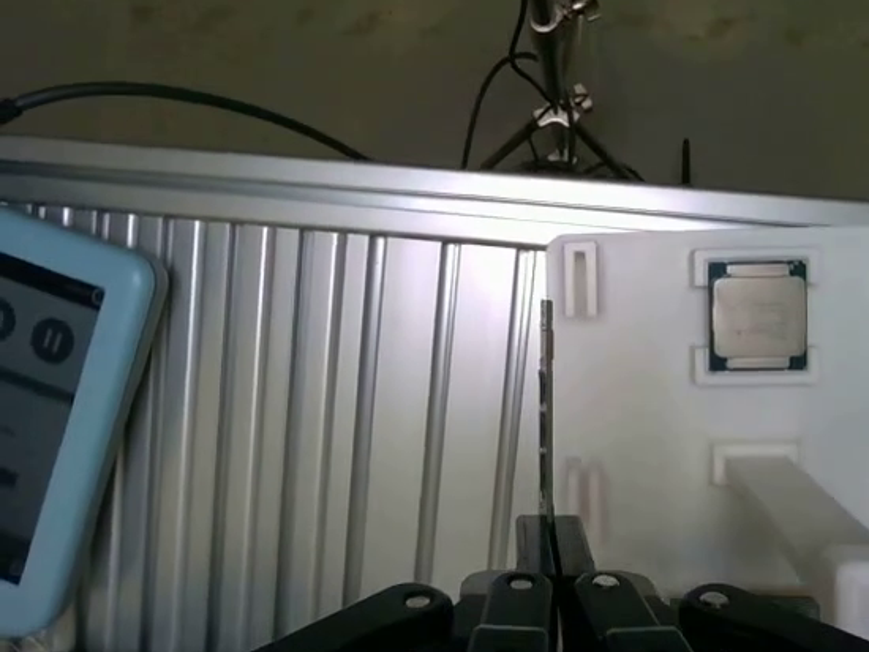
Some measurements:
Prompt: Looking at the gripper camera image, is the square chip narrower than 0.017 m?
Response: Nope

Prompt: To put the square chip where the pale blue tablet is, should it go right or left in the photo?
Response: Left

